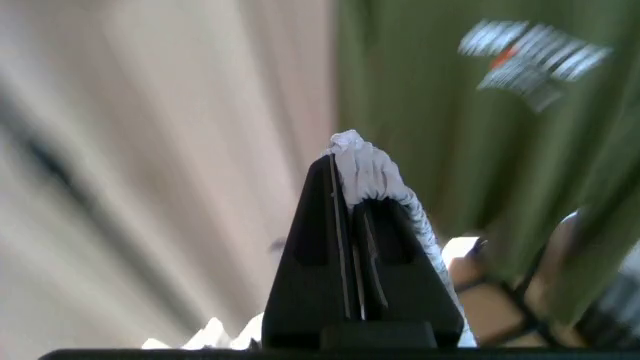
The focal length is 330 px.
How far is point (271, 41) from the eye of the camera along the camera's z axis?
515 mm

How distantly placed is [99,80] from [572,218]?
0.712 metres

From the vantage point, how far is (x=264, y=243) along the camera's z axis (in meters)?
0.801

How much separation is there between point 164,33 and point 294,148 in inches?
11.92

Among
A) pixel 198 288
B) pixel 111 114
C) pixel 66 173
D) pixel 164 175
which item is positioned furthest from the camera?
pixel 198 288

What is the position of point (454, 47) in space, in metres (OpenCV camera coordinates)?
(0.166, -0.158, 0.382)

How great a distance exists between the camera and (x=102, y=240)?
2.116 feet

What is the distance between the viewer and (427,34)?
0.389 meters

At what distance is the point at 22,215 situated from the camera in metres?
0.541

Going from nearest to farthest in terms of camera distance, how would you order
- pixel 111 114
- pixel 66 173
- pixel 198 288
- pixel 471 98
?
pixel 66 173 → pixel 471 98 → pixel 111 114 → pixel 198 288

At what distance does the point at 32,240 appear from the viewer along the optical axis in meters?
0.574

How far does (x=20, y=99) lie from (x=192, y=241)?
0.396m

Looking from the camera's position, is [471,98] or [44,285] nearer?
[471,98]

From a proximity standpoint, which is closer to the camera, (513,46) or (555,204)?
(513,46)

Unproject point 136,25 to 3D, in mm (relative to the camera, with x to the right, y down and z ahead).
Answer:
(-248, -217, 452)

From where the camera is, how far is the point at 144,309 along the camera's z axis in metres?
0.807

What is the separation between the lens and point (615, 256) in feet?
1.476

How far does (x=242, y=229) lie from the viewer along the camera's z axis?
771 mm

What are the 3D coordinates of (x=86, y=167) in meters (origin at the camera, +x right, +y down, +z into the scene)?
(-0.347, -0.020, 0.495)

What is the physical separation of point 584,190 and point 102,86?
676 millimetres

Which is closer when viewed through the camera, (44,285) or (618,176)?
(618,176)

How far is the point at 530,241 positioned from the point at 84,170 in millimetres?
702

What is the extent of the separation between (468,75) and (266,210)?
0.478m
